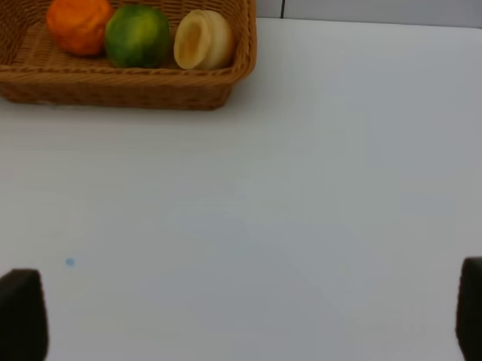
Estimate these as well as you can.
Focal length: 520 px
Q1. Looking at the gripper, is the tan basket @ (114, 89) off to its left or its right?
A1. Left

Q2. In the direction the gripper is pointing, how far off is the tan basket @ (114, 89)?
A2. 15.4 inches

